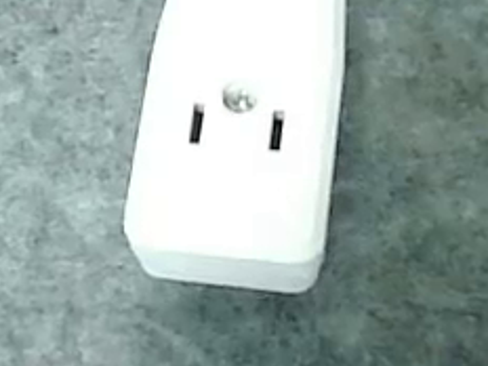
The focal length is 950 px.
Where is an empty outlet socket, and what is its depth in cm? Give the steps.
Position in the image: (234, 127)
Edges: (144, 94), (336, 116)
Apparent size = √((336 - 144)² + (116 - 94)²) = 193 px
Actual size ≈ 2.9 cm
Distance from the camera = focal length · actual size / apparent size = 950 · 2.9 / 193 = 14.3 cm
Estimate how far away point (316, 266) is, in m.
0.140
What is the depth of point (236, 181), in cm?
13.7
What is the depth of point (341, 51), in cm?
14.2
